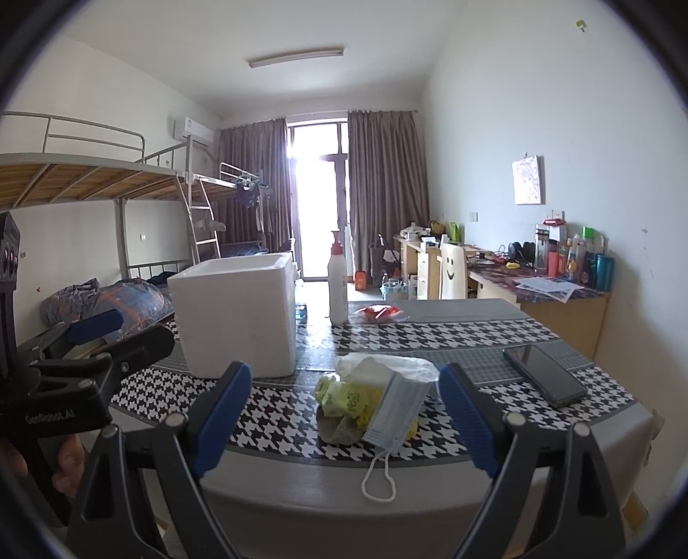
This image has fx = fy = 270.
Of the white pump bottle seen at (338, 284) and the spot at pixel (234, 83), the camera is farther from the spot at pixel (234, 83).
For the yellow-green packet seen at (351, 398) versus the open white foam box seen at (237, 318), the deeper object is the open white foam box.
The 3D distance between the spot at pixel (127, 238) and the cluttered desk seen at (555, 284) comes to 3.38 metres.
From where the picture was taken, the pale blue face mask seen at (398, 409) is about 0.22 metres away.
